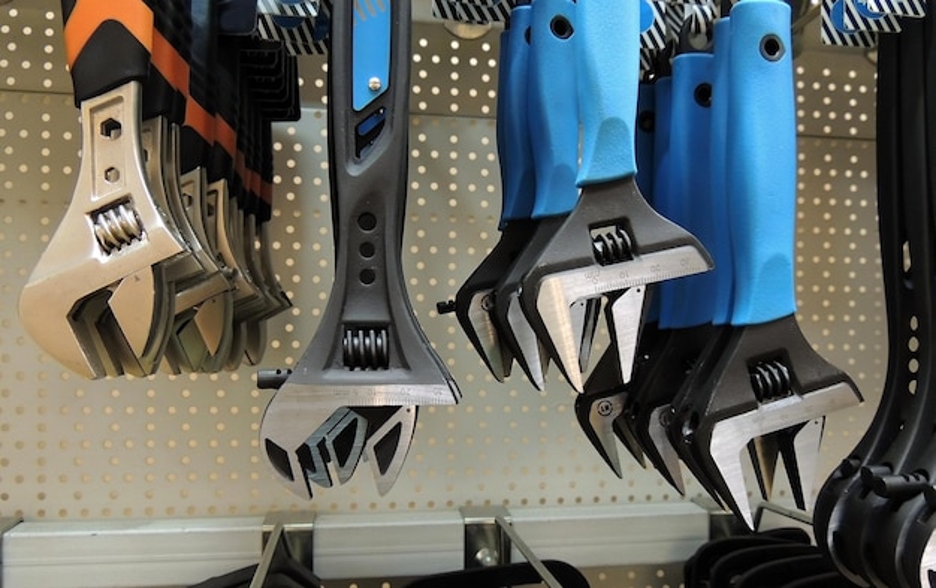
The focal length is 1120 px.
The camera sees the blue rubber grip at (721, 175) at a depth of 48.4cm.
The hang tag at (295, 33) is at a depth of 52.2cm.
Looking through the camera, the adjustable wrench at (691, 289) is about 50.9cm away.
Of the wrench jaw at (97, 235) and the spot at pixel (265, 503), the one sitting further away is the spot at pixel (265, 503).
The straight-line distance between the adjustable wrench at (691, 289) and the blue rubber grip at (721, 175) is 5.5cm.
